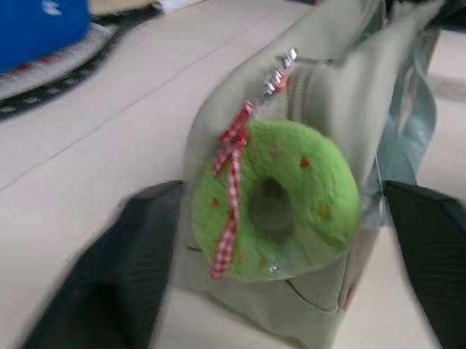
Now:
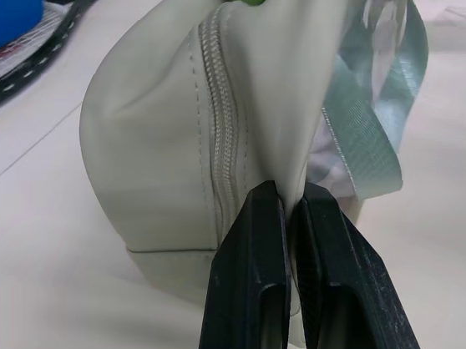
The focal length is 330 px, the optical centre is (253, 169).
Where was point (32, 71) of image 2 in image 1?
[74, 80]
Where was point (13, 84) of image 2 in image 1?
[57, 89]
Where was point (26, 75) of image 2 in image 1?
[69, 82]
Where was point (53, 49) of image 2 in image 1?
[93, 63]
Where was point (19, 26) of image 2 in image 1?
[67, 39]
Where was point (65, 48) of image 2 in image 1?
[104, 64]
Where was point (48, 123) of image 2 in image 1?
[84, 126]
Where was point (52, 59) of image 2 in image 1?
[92, 72]
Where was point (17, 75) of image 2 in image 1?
[62, 81]
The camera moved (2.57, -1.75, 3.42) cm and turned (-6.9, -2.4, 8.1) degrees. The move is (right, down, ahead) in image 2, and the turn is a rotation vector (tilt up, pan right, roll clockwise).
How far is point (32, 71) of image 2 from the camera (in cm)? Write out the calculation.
In image 1: (74, 80)
Lens distortion: too large to triangulate
Estimated depth ≈ 35.8 cm
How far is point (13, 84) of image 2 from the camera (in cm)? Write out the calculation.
In image 1: (57, 89)
Lens distortion: too large to triangulate
Estimated depth ≈ 34.3 cm
